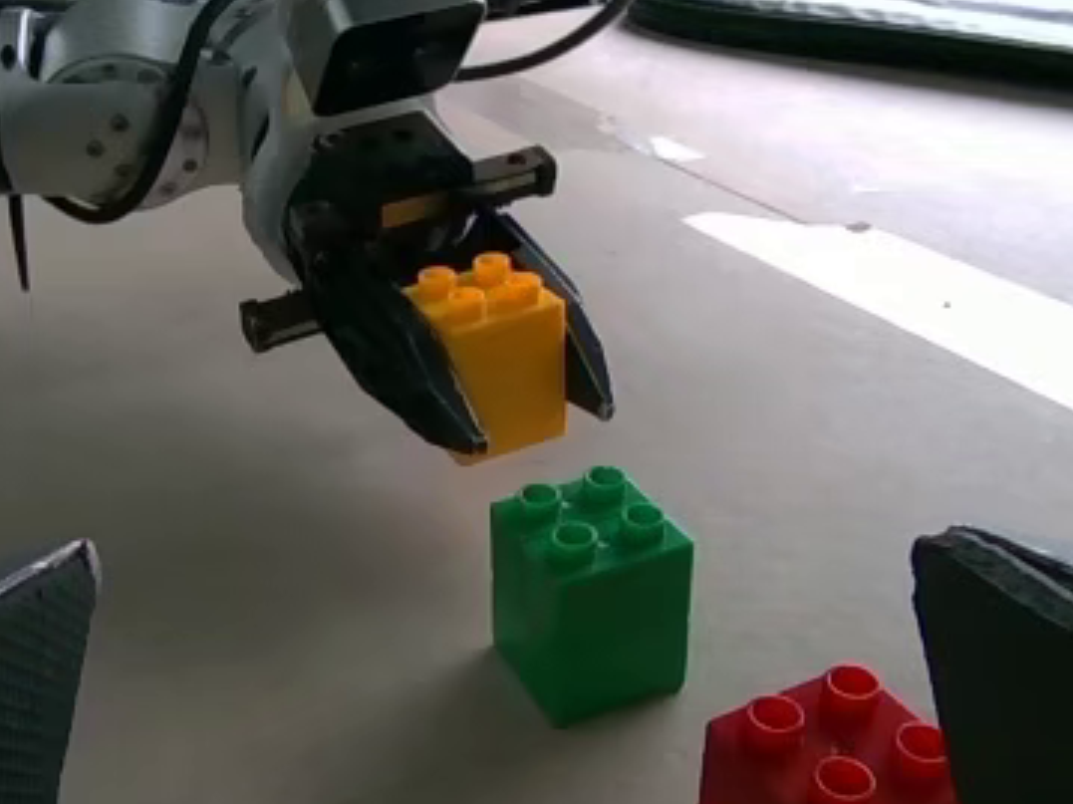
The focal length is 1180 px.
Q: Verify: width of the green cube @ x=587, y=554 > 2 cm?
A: yes
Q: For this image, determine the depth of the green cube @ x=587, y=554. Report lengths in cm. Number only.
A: 22.9
